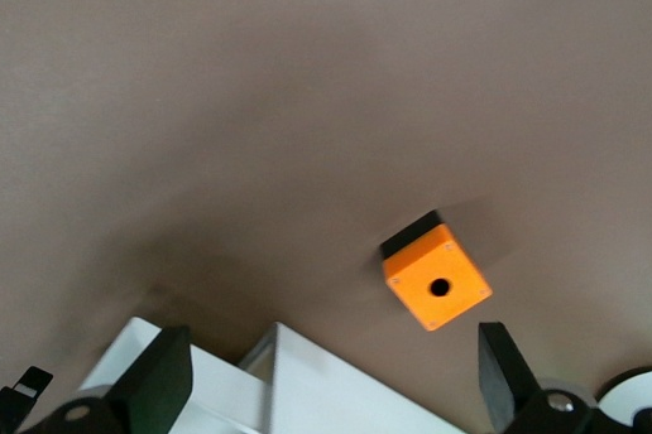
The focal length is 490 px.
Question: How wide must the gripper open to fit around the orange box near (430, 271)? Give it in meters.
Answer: 0.076

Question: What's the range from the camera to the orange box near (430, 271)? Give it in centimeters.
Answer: 45.6

